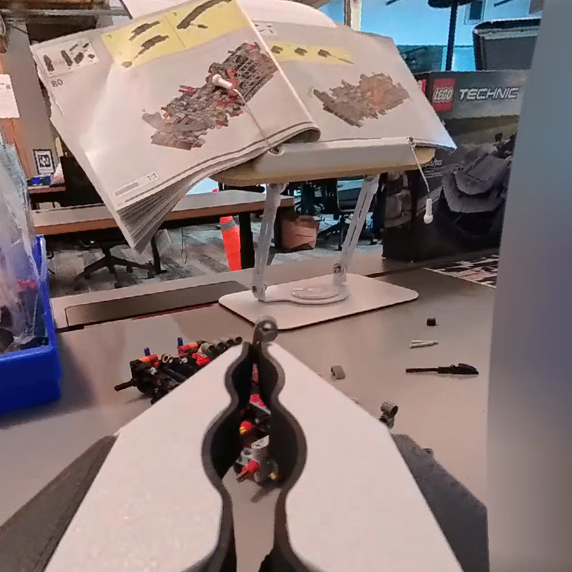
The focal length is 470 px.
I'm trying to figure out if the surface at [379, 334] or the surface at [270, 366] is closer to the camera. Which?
The surface at [270, 366].
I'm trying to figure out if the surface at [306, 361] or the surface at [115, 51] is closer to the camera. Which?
The surface at [306, 361].
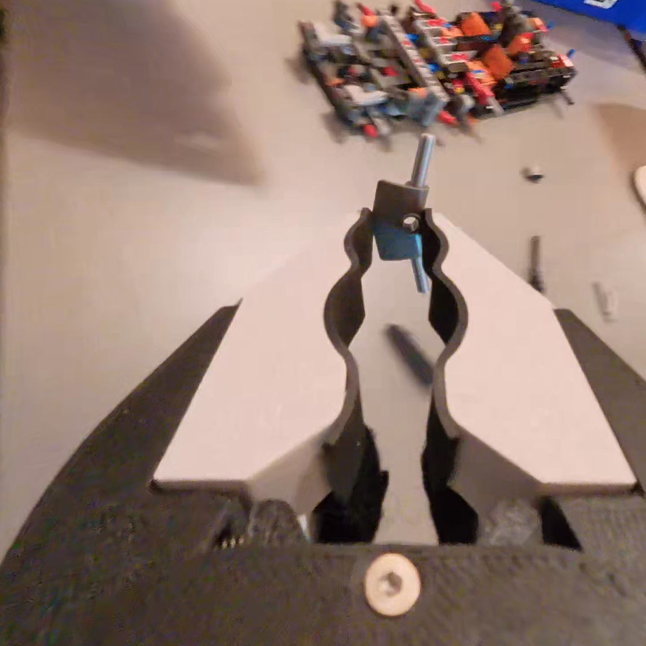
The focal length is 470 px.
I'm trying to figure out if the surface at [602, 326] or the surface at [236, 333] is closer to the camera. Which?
The surface at [236, 333].
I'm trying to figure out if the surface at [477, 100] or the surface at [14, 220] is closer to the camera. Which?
The surface at [14, 220].
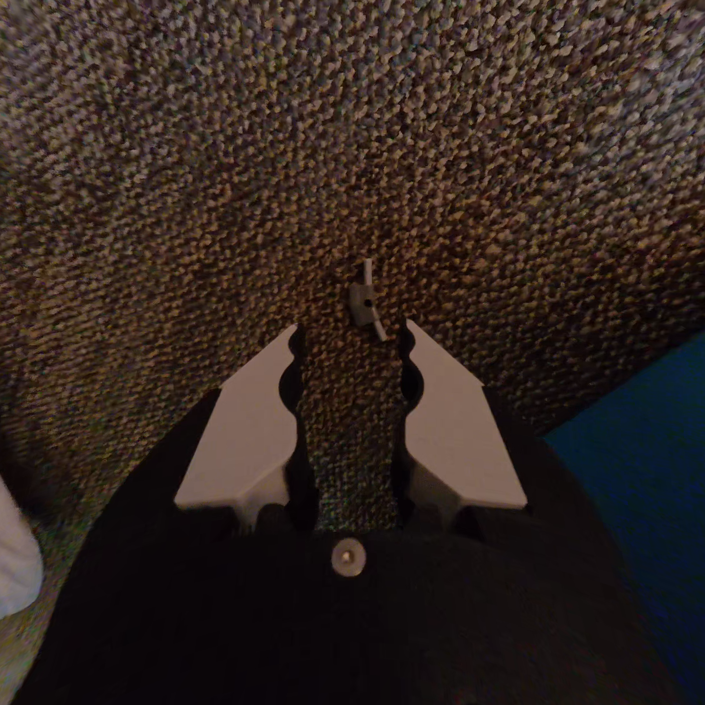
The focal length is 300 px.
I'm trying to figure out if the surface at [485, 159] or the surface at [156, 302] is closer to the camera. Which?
The surface at [485, 159].
